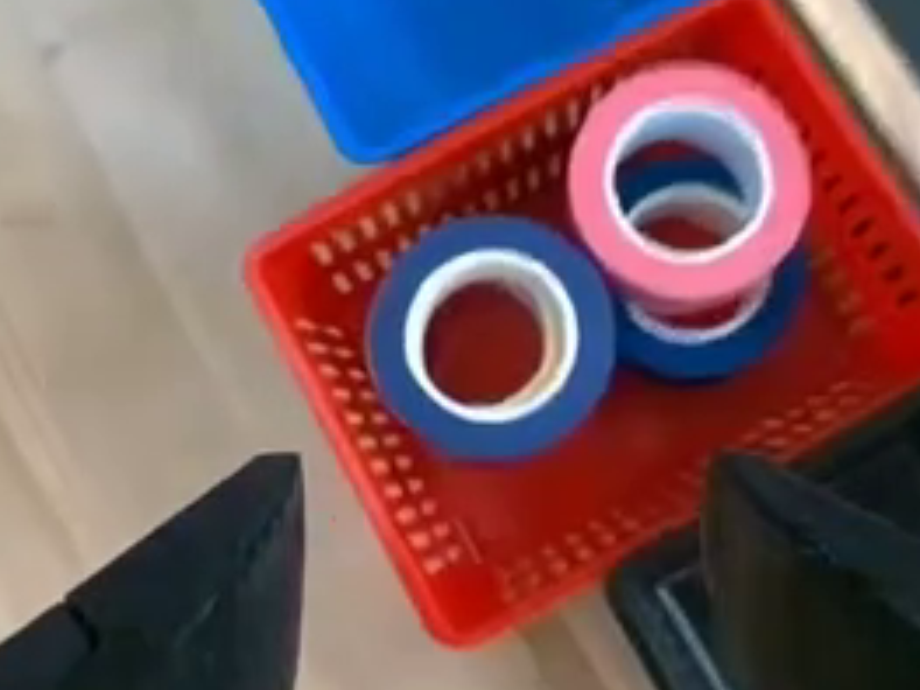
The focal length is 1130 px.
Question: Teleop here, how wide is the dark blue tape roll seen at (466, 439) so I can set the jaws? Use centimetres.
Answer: About 6.2 centimetres.

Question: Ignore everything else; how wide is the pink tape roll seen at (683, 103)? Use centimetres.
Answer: 6.0 centimetres or so.

